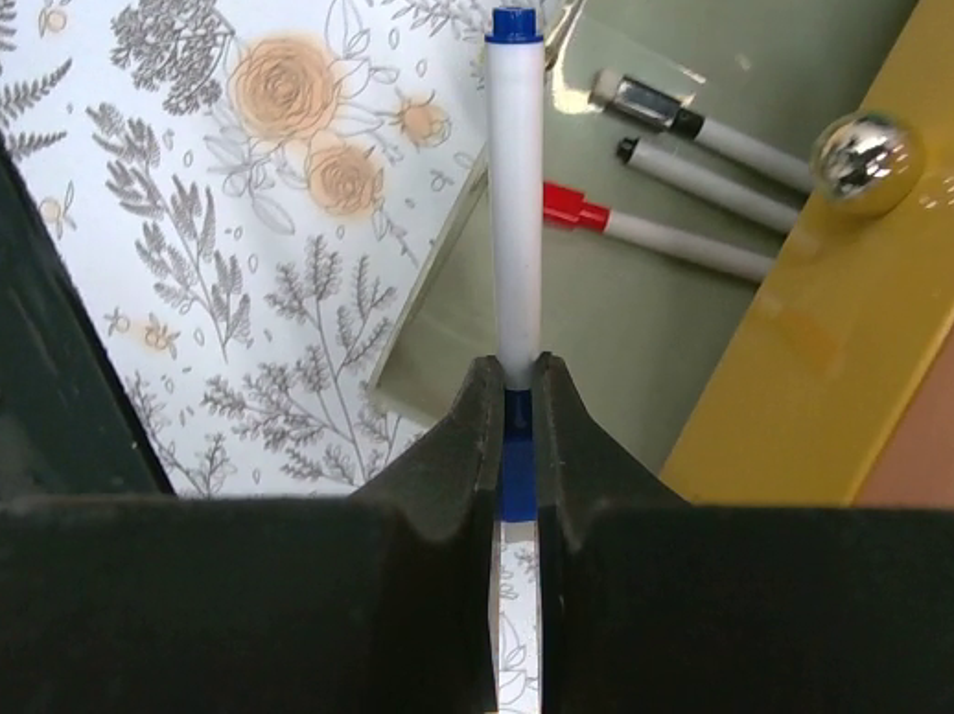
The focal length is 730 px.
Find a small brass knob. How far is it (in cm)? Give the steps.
Pixel: (870, 157)
Edge pixels: (828, 129), (904, 196)
Size in pixels = sqrt((904 - 828)**2 + (196 - 129)**2) = 101 px
True size ~ 2.2 cm
Depth = focal length * true size / size in pixels = 730 * 2.2 / 101 = 15.9 cm
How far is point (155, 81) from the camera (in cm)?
27.9
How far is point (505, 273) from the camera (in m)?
0.13
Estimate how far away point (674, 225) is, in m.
0.27
